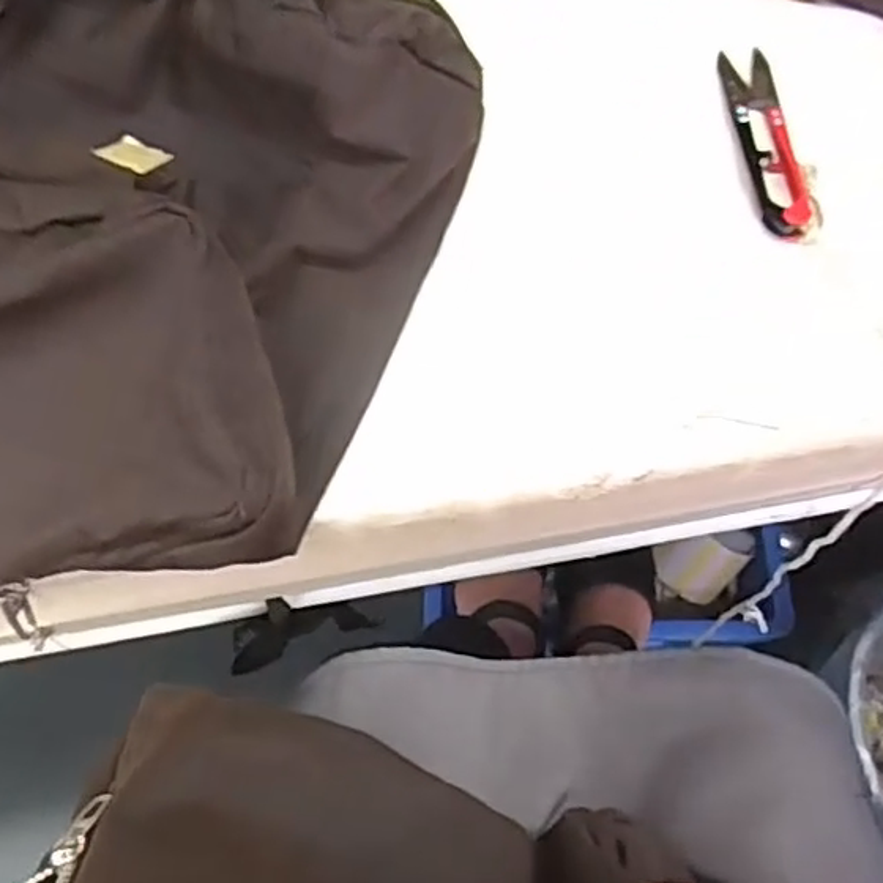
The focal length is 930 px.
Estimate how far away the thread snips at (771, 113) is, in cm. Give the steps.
Opposite edges: (724, 52), (781, 238)
Physical size ≈ 7.9 cm
Size in the image = sqrt((781 - 724)^2 + (238 - 52)^2) = 195 px
Depth = focal length * physical size / size in the image = 930 * 7.9 / 195 = 37.7 cm
